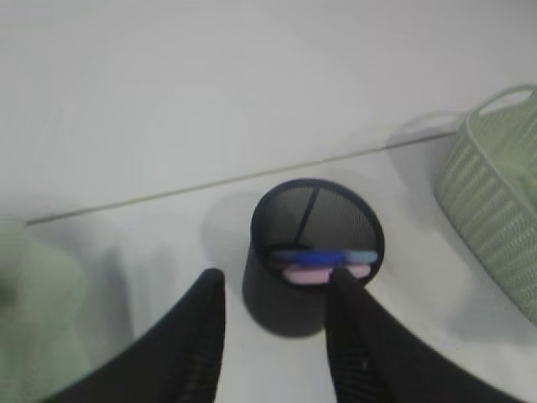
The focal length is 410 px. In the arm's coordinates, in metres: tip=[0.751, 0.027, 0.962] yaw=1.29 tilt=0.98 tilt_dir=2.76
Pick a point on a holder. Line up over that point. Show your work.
Holder: at (318, 243)
Spot straight below the gripper: (227, 400)
Gap right in the image ≈ 0.059 m
Gap up in the image ≈ 0.101 m
Image right, in the arm's axes = (cos(yaw), sin(yaw)) = (cos(1.29), sin(1.29)) = (0.277, 0.961)
Image up, in the arm's axes = (-sin(yaw), cos(yaw)) = (-0.961, 0.277)
Move = gap right × image right + gap up × image up = 0.059 × (0.277, 0.961) + 0.101 × (-0.961, 0.277) = (-0.081, 0.085) m
Goal = tip + move = (0.751, 0.027) + (-0.081, 0.085) = (0.670, 0.112) m
Length of the move = √((-0.081)² + 0.085²) = 0.117 m
Lined up to begin with (within 0.02 m)? 0.117 ≥ 0.02, so no
